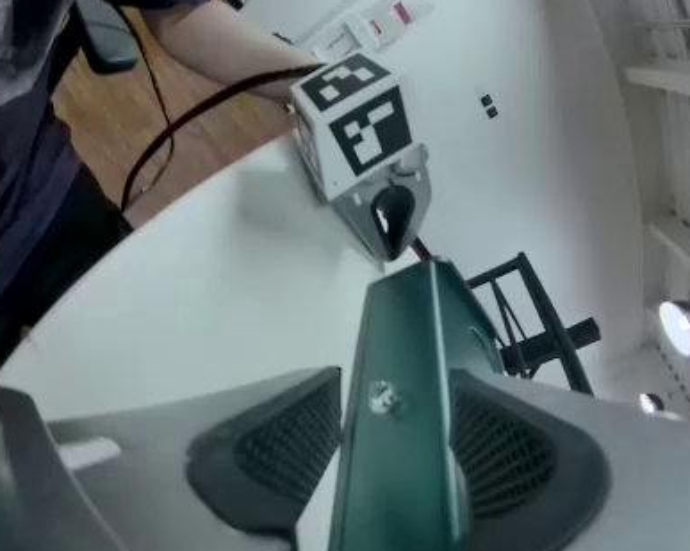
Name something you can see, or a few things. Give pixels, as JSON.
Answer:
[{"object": "box", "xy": [398, 505]}]

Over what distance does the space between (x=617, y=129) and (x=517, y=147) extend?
105.3 cm

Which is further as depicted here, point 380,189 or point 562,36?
point 562,36

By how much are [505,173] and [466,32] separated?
130.5 centimetres

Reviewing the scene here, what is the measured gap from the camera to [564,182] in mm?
1962

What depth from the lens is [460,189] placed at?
7.618 feet

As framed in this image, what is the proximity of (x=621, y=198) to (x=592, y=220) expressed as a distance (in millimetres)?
400

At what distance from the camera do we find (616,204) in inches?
73.88

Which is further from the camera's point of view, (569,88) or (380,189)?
(569,88)

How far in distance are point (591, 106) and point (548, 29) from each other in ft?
2.59

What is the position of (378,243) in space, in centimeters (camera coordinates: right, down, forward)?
(3.3, -3.2, 26.6)

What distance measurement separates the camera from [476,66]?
1622 mm

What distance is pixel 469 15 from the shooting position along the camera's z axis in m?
1.38

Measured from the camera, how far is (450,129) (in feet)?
6.60

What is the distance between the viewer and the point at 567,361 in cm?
82.4

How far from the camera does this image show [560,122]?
164.7 cm

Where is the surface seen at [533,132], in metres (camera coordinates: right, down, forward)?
(1.633, -1.258, 1.793)

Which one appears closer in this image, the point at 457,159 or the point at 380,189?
the point at 380,189
